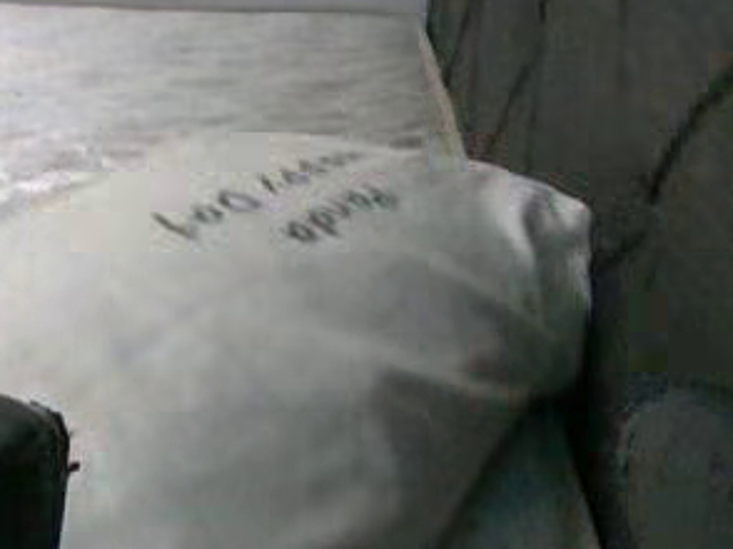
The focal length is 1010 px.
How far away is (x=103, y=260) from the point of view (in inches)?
17.50

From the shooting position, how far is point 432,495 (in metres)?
0.44

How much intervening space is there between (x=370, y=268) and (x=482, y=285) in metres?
0.07

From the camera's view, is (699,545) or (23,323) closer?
(699,545)

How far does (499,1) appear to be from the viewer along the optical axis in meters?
0.91

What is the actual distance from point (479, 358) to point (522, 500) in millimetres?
111

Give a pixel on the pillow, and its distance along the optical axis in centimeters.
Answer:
[220, 375], 39.5 centimeters

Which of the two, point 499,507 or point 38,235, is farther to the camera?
point 499,507

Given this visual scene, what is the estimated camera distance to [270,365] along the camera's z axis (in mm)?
409

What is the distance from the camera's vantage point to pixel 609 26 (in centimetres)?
60.0

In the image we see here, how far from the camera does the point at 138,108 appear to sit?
3.580ft

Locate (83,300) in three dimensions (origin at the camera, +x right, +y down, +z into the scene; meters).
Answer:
(-0.117, 0.011, 0.415)

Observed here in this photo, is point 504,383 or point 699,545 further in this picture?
point 504,383

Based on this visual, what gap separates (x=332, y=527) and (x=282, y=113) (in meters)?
0.77

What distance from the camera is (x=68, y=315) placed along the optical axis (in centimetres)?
40.5

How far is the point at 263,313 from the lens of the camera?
431 millimetres

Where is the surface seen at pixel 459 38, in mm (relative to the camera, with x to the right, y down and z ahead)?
(95, -242, 1099)

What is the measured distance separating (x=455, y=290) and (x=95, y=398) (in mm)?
208
